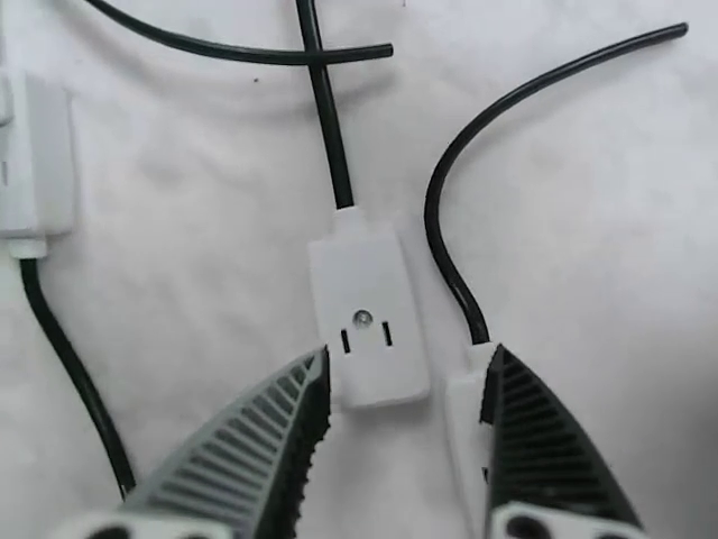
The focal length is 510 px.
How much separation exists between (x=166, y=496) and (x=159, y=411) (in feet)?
0.35

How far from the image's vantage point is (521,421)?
9.9cm

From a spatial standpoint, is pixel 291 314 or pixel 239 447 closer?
pixel 239 447

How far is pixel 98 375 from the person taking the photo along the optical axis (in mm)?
181

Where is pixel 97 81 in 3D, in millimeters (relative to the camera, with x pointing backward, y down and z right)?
(-168, -63, -87)

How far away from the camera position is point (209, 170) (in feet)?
0.55

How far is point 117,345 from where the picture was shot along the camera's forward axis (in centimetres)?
17.9

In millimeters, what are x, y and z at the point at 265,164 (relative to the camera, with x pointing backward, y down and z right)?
(-164, -34, -31)

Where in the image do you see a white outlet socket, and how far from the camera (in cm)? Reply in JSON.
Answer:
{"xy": [366, 326], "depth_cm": 14.7}

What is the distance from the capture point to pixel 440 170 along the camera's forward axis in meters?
0.15

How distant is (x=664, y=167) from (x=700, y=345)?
0.05 m

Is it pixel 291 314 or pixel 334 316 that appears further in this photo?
pixel 291 314

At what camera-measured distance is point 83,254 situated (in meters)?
0.18

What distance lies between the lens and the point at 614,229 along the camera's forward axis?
15.2cm

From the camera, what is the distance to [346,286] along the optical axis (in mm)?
148

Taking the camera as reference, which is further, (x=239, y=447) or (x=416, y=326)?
(x=416, y=326)

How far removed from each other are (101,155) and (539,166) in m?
0.14

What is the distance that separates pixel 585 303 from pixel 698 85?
0.07 m
